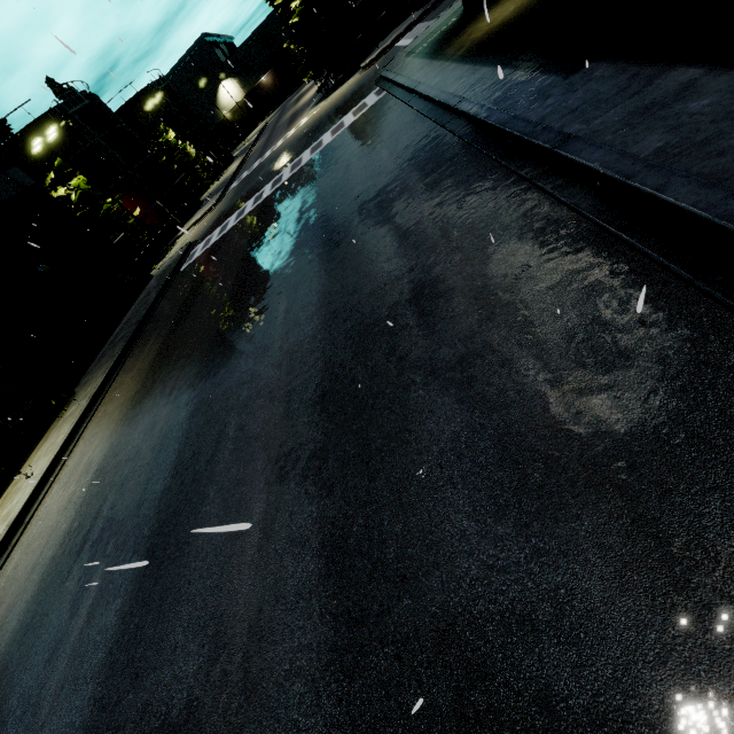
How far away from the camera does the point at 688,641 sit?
206 cm

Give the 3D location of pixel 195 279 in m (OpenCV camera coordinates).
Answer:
(-8.00, -4.09, 17.12)

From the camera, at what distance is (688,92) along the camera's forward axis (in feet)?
14.3

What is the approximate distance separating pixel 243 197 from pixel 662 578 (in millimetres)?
27105

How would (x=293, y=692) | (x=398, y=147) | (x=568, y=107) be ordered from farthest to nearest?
(x=398, y=147) > (x=568, y=107) > (x=293, y=692)

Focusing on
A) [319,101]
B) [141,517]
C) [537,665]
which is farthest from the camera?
[319,101]

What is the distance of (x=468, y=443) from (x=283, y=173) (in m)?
21.0

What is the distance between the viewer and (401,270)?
6395 mm

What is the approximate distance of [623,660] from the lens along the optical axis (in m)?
2.16

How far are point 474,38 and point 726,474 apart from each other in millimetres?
15099

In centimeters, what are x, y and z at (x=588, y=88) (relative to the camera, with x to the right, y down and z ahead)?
(350, -438, 579)

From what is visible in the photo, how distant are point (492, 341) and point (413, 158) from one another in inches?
286

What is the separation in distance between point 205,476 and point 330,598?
11.7ft

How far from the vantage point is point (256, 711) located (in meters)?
3.27

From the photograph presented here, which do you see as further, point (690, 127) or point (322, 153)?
point (322, 153)

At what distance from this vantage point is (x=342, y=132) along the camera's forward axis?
17391 millimetres

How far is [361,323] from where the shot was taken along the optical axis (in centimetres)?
611

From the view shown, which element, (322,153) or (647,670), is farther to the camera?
(322,153)

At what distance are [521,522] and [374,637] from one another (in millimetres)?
1548

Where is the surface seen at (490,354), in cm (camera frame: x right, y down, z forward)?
(138, -13, 411)

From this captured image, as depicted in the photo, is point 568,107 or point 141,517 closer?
point 568,107

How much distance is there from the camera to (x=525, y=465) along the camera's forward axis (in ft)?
10.4

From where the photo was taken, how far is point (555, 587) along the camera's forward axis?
255 centimetres
